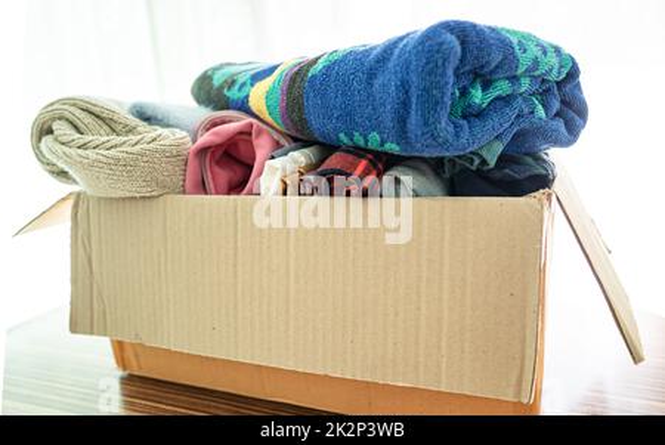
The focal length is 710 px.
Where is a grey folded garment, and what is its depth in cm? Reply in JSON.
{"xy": [170, 116], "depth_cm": 76.1}
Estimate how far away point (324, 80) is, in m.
0.612
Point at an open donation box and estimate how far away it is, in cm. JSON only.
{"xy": [330, 297], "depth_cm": 60.8}
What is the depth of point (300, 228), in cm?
60.9
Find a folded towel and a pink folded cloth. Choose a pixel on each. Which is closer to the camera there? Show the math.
Folded towel: pixel (414, 92), depth ≈ 54.2 cm
Pink folded cloth: pixel (229, 154), depth ≈ 71.3 cm
Comparison: 54.2 < 71.3
Answer: folded towel
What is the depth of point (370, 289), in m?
0.594
